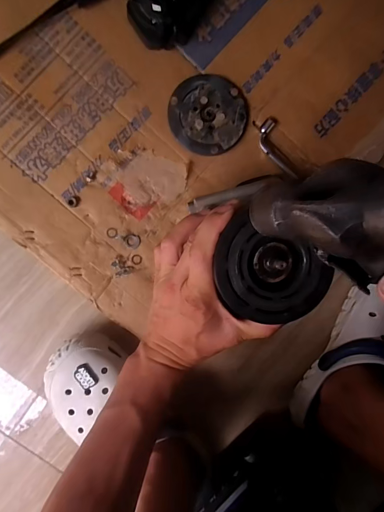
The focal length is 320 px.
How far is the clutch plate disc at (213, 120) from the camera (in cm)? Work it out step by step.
Edges: (208, 73), (208, 156)
Actual size ≈ 10.7 cm
Apparent size = 156 - 73 = 83 px
Distance = focal length × actual size / apparent size = 320 × 10.7 / 83 = 41.3 cm
